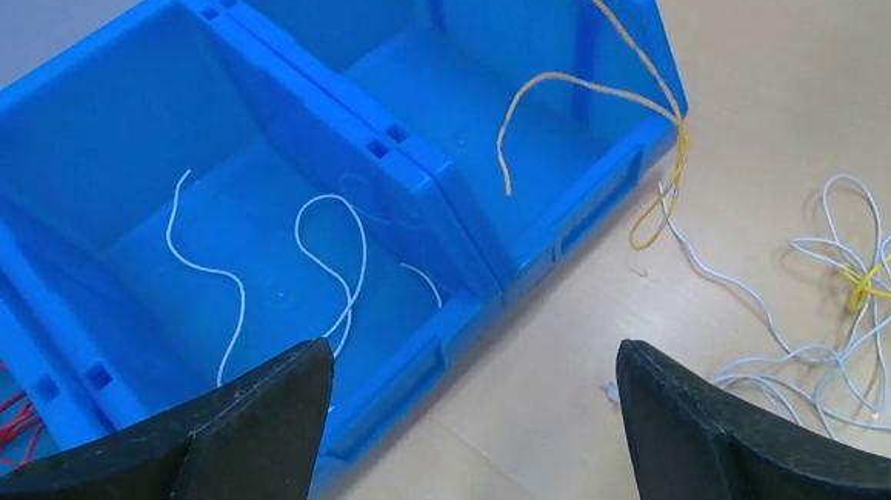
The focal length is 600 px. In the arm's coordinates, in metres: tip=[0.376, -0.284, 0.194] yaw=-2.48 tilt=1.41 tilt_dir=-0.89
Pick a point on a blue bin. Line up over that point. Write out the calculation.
Blue bin: at (425, 45)
Going straight down, the gripper lands at: (514, 490)
Error right in the picture ~ -0.059 m
Error up in the picture ~ 0.312 m
Picture right, in the arm's axes = (cos(yaw), sin(yaw)) = (cos(-2.48), sin(-2.48)) = (-0.789, -0.614)
Picture up, in the arm's axes = (-sin(yaw), cos(yaw)) = (0.614, -0.789)
Move = error right * picture right + error up * picture up = -0.059 * (-0.789, -0.614) + 0.312 * (0.614, -0.789) = (0.238, -0.210) m
Target = tip + move = (0.376, -0.284) + (0.238, -0.210) = (0.614, -0.494) m
Distance to move = sqrt(0.238**2 + (-0.210)**2) = 0.317 m
Lined up to begin with (within 0.02 m)? 0.317 >= 0.02, so no
